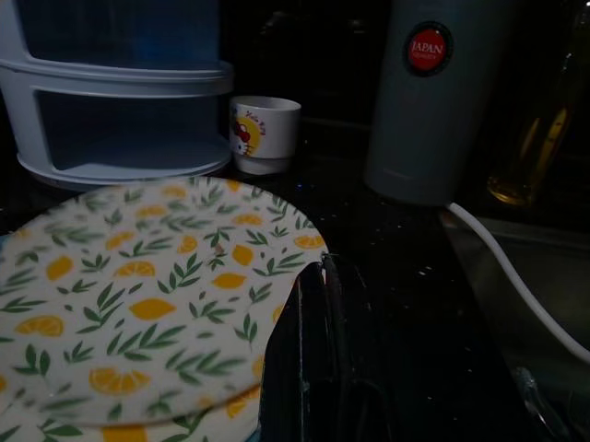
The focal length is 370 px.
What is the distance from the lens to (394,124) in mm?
394

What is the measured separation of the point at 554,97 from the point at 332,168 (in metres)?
0.258

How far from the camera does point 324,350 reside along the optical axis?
0.229ft

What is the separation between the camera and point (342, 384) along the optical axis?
0.064 metres

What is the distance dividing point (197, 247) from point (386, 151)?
24.4cm

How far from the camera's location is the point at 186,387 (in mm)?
168

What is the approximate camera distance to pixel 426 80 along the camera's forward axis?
0.358 metres

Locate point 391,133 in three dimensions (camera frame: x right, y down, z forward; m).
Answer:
(0.103, -0.088, 0.400)

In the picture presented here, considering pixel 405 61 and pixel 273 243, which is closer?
pixel 273 243

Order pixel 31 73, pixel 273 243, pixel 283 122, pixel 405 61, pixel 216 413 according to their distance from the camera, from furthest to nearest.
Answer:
pixel 283 122 → pixel 405 61 → pixel 31 73 → pixel 273 243 → pixel 216 413

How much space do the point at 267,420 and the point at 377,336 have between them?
2.5cm

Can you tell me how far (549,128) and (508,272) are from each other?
168mm

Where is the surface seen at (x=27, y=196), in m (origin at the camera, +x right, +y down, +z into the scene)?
(-0.245, -0.018, 0.344)

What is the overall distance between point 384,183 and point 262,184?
138 mm

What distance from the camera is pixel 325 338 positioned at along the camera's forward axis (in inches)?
2.84

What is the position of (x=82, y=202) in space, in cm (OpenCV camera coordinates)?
(-15.2, -1.0, 27.0)

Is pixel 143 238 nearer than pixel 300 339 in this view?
No

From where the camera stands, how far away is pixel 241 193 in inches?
11.80

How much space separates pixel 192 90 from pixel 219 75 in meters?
0.039

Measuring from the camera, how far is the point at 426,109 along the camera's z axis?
0.370 m

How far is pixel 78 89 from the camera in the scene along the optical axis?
0.318m

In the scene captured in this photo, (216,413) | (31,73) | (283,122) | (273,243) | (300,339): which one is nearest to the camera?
(300,339)

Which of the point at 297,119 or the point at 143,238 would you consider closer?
the point at 143,238
